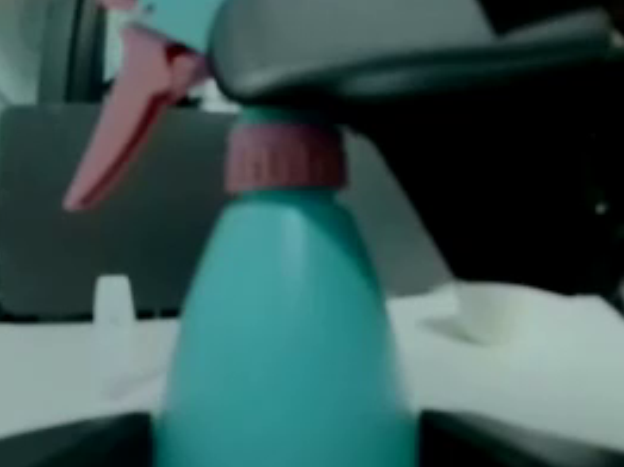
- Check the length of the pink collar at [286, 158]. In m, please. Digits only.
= 0.029
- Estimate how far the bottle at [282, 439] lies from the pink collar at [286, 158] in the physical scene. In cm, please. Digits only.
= 5.7
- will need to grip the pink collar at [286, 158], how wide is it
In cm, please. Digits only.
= 1.6
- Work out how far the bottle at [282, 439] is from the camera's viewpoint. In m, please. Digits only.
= 0.049
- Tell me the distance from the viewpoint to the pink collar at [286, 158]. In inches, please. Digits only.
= 3.1
